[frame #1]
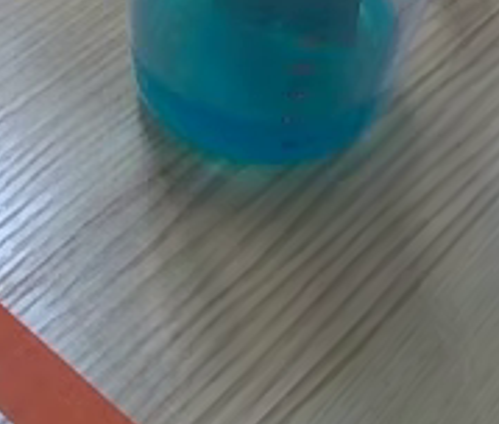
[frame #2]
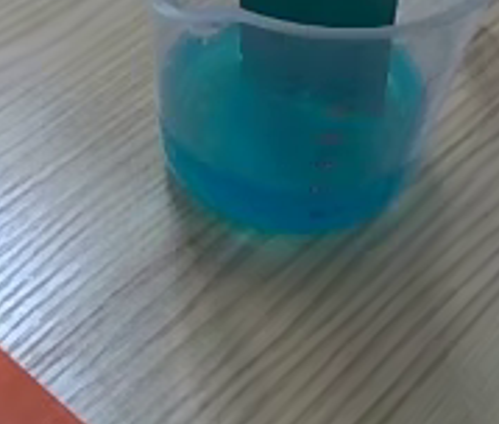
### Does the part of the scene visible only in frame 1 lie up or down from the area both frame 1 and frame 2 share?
down

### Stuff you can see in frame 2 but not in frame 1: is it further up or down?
up

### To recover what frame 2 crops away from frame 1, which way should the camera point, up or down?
down

